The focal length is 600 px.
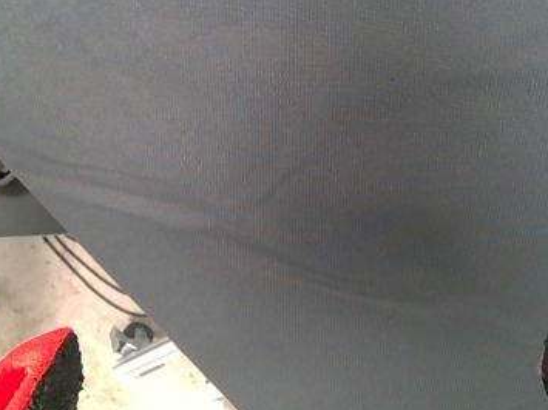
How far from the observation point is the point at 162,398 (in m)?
1.569

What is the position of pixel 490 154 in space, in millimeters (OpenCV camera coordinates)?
(75, -17, 207)

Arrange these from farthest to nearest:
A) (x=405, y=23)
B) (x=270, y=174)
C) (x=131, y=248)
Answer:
(x=131, y=248) → (x=270, y=174) → (x=405, y=23)

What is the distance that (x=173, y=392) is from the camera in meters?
1.552

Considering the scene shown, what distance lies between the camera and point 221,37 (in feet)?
0.657

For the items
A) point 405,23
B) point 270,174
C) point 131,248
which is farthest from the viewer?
point 131,248

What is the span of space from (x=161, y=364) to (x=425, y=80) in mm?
1284

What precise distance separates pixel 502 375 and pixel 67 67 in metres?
0.212

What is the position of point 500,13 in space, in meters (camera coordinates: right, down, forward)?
(0.070, -0.059, 0.185)

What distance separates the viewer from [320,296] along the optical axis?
9.63 inches

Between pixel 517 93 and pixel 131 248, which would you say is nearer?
pixel 517 93

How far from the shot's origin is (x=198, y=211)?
0.234 meters

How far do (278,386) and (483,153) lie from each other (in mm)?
138

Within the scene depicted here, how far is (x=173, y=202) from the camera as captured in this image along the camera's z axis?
0.233 meters

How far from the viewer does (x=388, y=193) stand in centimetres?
21.9

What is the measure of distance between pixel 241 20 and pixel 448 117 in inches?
3.02

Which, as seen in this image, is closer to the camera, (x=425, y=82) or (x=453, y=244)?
(x=425, y=82)

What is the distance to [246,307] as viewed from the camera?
25.3 centimetres

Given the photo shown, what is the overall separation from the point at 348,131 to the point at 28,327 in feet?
4.971

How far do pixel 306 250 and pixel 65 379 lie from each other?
154mm

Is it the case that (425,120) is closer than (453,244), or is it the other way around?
(425,120)

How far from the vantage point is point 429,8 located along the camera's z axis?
18.7 cm

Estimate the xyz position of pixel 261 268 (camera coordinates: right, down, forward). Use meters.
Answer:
(-0.005, 0.026, 0.242)
